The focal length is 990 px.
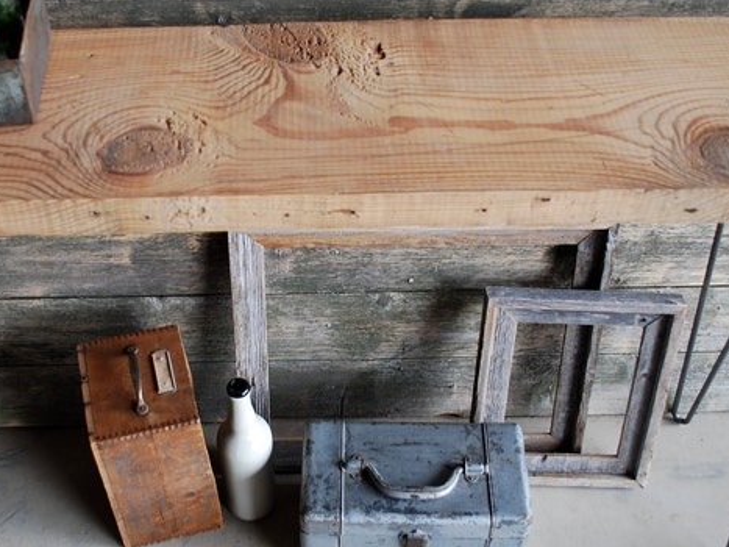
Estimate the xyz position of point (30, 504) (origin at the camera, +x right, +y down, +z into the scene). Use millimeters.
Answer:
(-693, 477, 2008)

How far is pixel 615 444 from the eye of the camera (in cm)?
219

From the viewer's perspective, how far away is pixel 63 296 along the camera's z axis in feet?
6.34

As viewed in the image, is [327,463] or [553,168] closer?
[553,168]

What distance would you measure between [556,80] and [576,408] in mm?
827

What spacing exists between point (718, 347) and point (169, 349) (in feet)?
3.79

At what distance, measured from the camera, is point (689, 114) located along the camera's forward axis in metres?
1.40

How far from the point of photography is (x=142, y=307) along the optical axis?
195cm

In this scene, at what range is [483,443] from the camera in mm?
1851

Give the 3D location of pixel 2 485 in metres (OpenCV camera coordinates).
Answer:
(-0.76, 0.45, 2.04)

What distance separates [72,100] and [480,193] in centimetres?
59

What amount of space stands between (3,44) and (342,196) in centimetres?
53

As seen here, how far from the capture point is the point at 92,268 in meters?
1.89

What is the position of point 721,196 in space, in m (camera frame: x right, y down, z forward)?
(0.46, -0.10, 1.30)

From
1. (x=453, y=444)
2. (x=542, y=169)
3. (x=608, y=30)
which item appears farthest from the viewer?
(x=453, y=444)

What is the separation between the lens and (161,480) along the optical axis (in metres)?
1.81

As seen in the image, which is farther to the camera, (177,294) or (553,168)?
(177,294)

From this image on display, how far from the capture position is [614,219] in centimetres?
133

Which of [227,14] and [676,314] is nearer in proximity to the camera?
[227,14]

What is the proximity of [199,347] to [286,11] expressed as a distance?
2.47 feet

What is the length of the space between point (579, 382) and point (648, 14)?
75 cm

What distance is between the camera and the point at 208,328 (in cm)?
200

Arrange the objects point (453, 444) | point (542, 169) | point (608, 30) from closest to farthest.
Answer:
point (542, 169) → point (608, 30) → point (453, 444)
